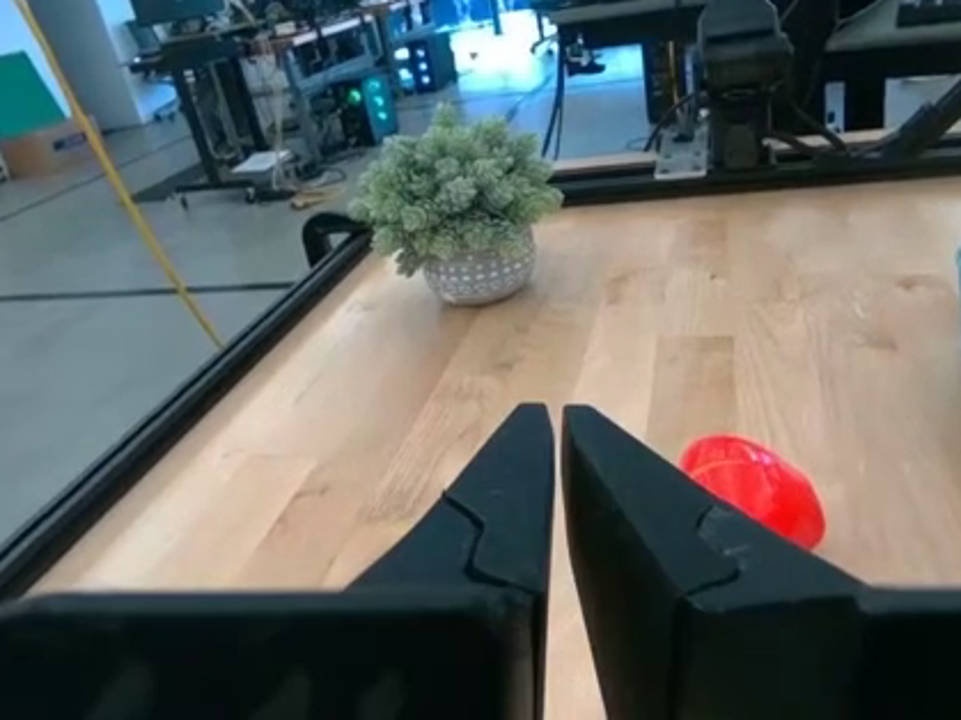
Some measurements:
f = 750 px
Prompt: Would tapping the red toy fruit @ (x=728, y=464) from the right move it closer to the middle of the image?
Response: yes

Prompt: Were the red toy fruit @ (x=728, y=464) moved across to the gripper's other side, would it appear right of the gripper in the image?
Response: no

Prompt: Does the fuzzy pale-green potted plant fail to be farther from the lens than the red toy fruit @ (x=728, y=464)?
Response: no

